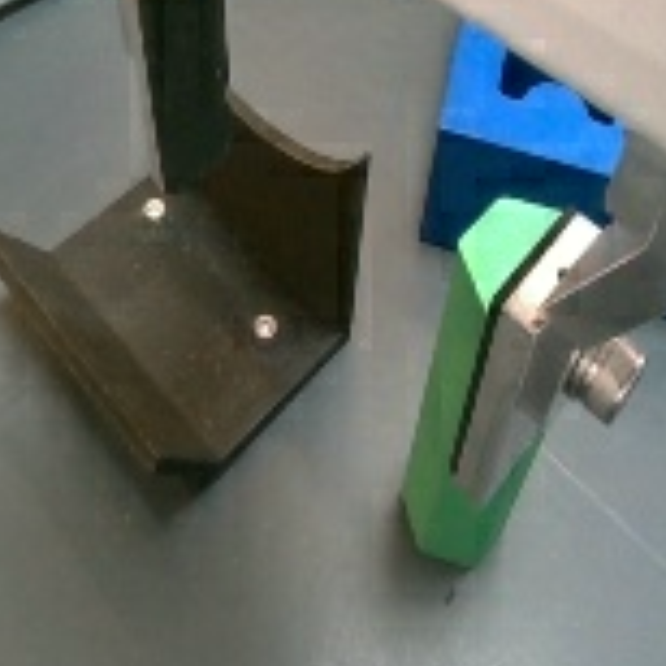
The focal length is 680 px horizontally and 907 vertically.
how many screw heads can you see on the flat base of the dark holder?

there are two of them.

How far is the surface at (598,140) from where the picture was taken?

It's 29.9 centimetres away.

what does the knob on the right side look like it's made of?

it looks like it's made of shiny metal.

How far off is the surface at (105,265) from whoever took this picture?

30.1 centimetres, roughly.

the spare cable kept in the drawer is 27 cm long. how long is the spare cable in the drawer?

27 cm

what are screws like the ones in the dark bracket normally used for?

fastening parts together

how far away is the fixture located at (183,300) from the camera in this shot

29.4 centimetres from the camera.

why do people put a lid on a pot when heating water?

it keeps the heat in so the water boils faster.

